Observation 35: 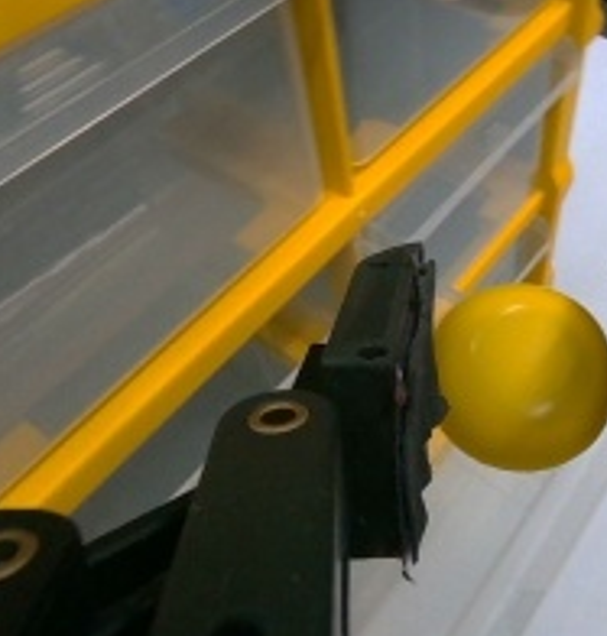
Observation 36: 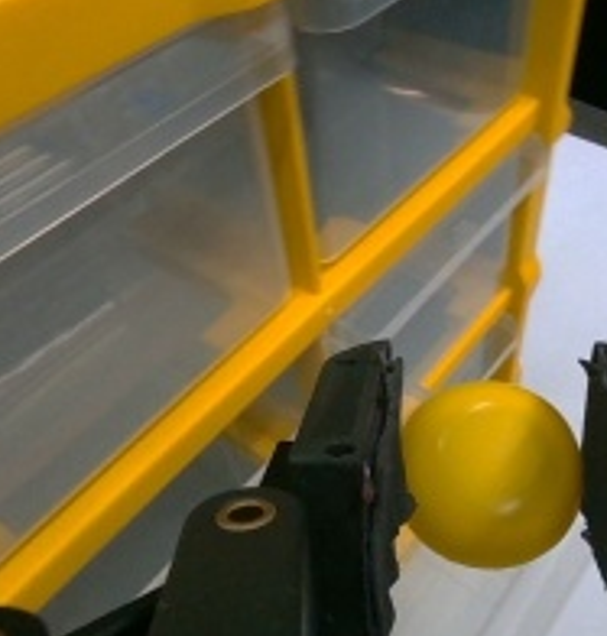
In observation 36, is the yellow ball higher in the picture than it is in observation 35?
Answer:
No
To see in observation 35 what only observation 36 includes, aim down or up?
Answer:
Up
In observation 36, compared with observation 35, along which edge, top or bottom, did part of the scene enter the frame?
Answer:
Top
